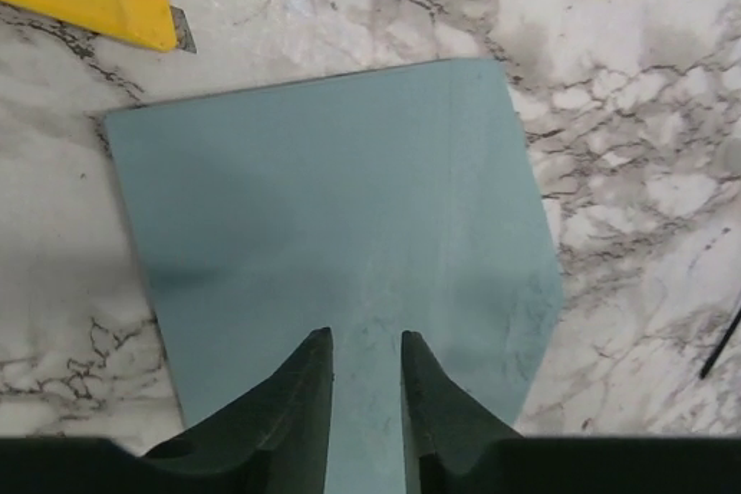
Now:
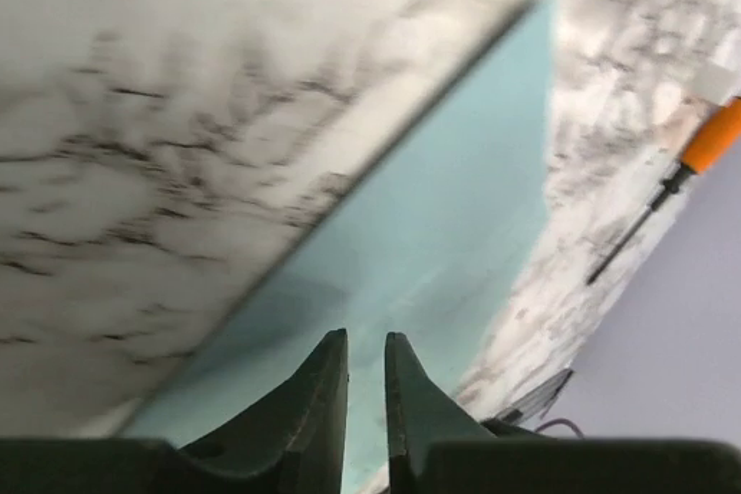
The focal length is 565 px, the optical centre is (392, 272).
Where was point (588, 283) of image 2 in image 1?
[701, 377]
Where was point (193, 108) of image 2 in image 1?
[64, 358]
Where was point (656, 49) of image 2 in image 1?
[605, 164]
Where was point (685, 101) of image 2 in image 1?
[725, 179]
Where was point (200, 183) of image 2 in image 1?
[90, 395]
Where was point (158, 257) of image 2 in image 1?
hidden
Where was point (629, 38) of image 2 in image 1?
[545, 172]
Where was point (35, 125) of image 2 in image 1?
out of view
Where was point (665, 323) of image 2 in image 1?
out of view
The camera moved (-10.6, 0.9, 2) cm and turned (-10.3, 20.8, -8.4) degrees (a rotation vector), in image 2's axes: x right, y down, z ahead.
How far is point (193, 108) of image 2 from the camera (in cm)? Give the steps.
In image 1: (64, 358)
Lens distortion: small
With the camera's turn undone = (64, 358) rotated by (10.3, -20.8, 8.4) degrees = (-306, 182)
Parallax in x = -306 - 193 = -499 px
Pixels from centre = -306 - 392 = -698 px
Depth = (focal length * move right - pixels from centre * move ahead) / parallax = (565 * (-10.6) - (-698) * 2) / (-499) = (-5989 - (-1396)) / (-499) = -4593 / (-499) = 9.2 cm
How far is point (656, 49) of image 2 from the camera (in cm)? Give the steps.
In image 1: (605, 164)
Lens distortion: small
With the camera's turn undone = (605, 164) rotated by (10.3, -20.8, 8.4) degrees = (416, 82)
Parallax in x = 416 - 656 = -240 px
Pixels from centre = 416 - 392 = 24 px
Depth = (focal length * move right - pixels from centre * move ahead) / parallax = (565 * (-10.6) - 24 * 2) / (-240) = (-5989 - 48) / (-240) = -6037 / (-240) = 25.2 cm
